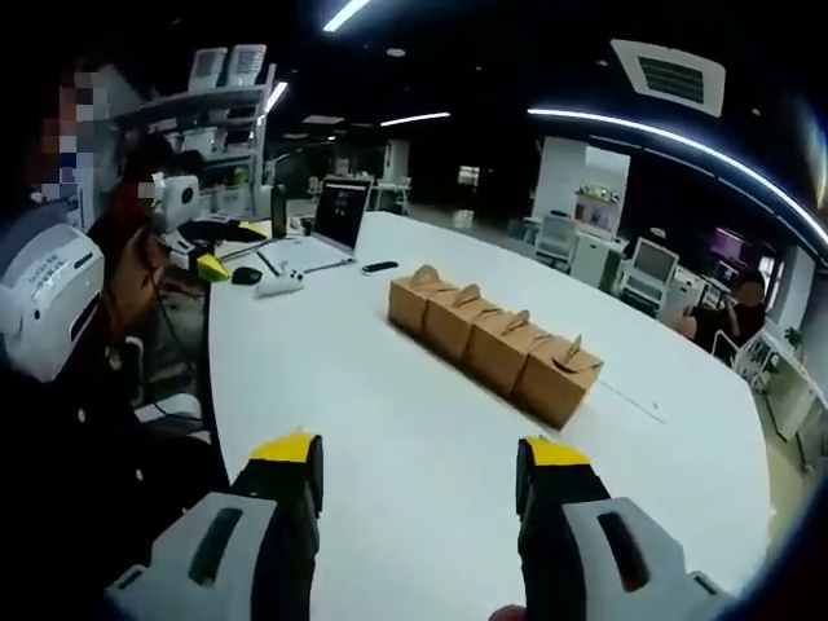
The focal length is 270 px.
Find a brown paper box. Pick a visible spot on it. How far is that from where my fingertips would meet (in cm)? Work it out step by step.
Where the fingertips would meet: at (442, 423), depth ~ 12.8 cm
Brown paper box: at (453, 311), depth ~ 43.2 cm
Ahead = object depth - fingertip depth = 43.2 - 12.8 = 30.4 cm
Right of the fingertips ~ 4.2 cm
Down from the fingertips ~ -5.7 cm
Total distance = sqrt(ahead**2 + right**2 + down**2) = sqrt(30.4**2 + 4.2**2 + (-5.7)**2) = 31.2 cm
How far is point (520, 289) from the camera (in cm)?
78.6
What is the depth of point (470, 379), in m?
0.41
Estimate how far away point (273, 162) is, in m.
4.67
